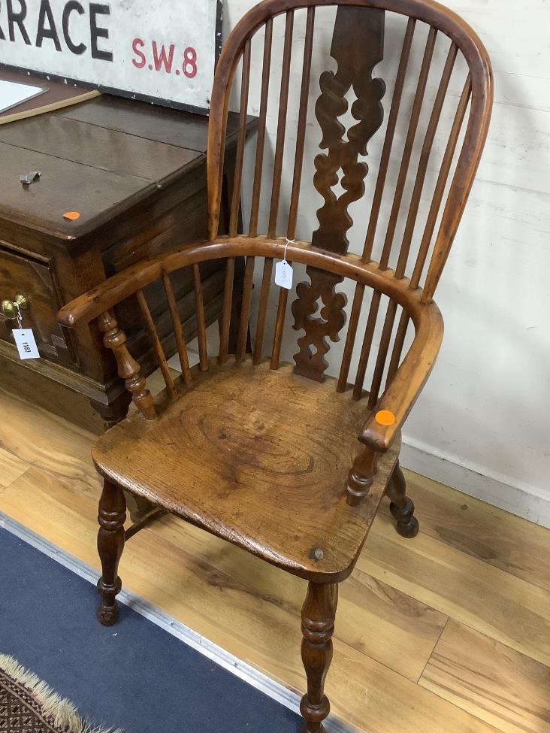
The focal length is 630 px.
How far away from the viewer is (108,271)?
1037 mm

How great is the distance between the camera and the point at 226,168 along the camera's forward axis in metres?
1.22

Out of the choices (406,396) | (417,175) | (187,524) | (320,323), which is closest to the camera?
(406,396)

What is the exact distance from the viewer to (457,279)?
1.21 meters

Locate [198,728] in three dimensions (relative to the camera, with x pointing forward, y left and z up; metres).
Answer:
(1.12, 0.14, -0.64)

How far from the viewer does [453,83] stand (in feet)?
3.34

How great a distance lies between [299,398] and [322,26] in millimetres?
649

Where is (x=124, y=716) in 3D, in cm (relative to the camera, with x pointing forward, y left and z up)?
(114, 27, -63)

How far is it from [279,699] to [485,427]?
691 millimetres

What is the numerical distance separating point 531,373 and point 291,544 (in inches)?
25.3

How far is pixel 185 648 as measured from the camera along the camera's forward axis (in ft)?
4.03

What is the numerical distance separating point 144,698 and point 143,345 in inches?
25.6

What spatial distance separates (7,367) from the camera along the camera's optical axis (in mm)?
1678

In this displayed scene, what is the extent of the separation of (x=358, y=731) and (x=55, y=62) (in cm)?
147

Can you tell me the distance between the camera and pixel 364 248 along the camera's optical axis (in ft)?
3.42

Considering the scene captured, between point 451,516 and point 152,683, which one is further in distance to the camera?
point 451,516

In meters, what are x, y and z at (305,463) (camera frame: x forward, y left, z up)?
(1.03, -0.05, -0.16)

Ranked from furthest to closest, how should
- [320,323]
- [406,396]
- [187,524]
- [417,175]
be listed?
[187,524] → [320,323] → [417,175] → [406,396]

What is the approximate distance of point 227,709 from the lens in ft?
3.75

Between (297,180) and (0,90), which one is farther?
(0,90)

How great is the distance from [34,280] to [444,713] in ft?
3.44

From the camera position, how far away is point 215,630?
1.25 metres

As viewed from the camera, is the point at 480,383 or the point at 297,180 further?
the point at 480,383
